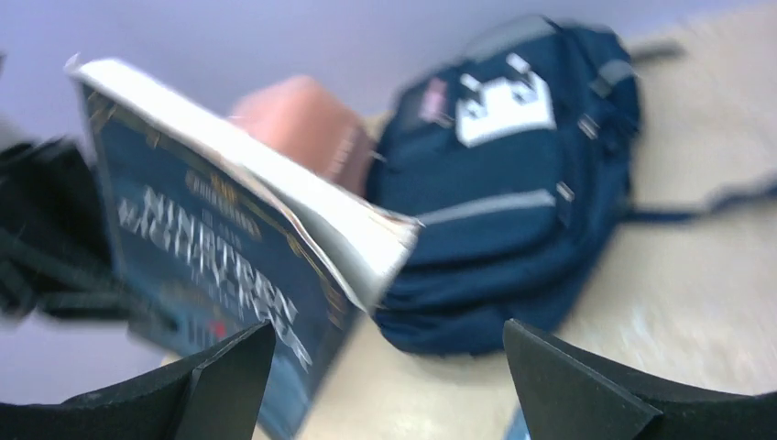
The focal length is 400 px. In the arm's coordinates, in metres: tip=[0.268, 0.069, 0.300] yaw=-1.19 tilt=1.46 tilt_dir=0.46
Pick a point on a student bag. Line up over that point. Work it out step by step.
Student bag: pixel (513, 202)
Spot straight below the gripper: below the picture
Error right in the picture ~ 0.014 m
Error up in the picture ~ 0.212 m
Picture right, in the arm's axes = (cos(yaw), sin(yaw)) = (cos(-1.19), sin(-1.19)) = (0.372, -0.928)
Picture up, in the arm's axes = (-sin(yaw), cos(yaw)) = (0.928, 0.372)
Move = error right * picture right + error up * picture up = 0.014 * (0.372, -0.928) + 0.212 * (0.928, 0.372) = (0.202, 0.066) m
New position = tip + move = (0.268, 0.069) + (0.202, 0.066) = (0.470, 0.135) m
Distance to move = sqrt(0.202**2 + 0.066**2) = 0.213 m
Lined up already (within 0.02 m)? 0.213 >= 0.02, so no
